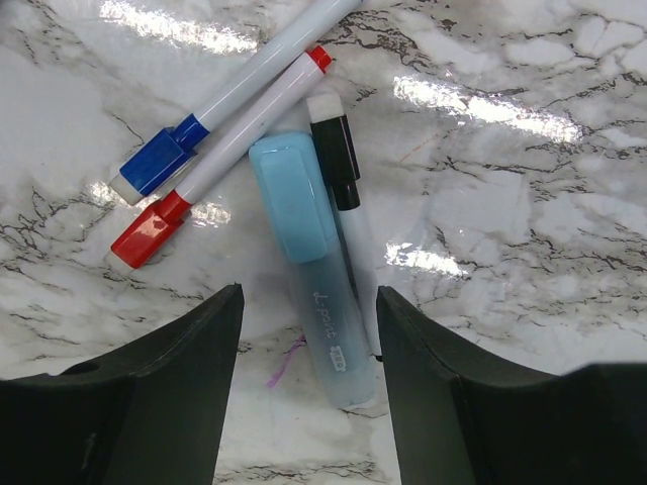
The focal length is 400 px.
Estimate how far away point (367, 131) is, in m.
0.147
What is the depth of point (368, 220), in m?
0.159
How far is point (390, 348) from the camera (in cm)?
12.2
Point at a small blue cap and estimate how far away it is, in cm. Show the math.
Pixel: (167, 152)
Edges: (131, 184), (199, 123)
Apparent span = sqrt((199 - 131)**2 + (184 - 123)**2) = 91 px
Real span ~ 3.2 cm
Distance = focal length * real span / apparent span = 400 * 3.2 / 91 = 14.1 cm
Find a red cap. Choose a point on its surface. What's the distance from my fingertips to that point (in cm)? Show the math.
Where the fingertips would meet: at (309, 297), depth ~ 14.9 cm
Red cap: at (160, 219), depth ~ 14.4 cm
Ahead = object depth - fingertip depth = 14.4 - 14.9 = -0.5 cm
Right of the fingertips ~ -5.4 cm
Down from the fingertips ~ -2.9 cm
Straight-line distance = sqrt(ahead**2 + right**2 + down**2) = sqrt((-0.5)**2 + (-5.4)**2 + (-2.9)**2) = 6.1 cm
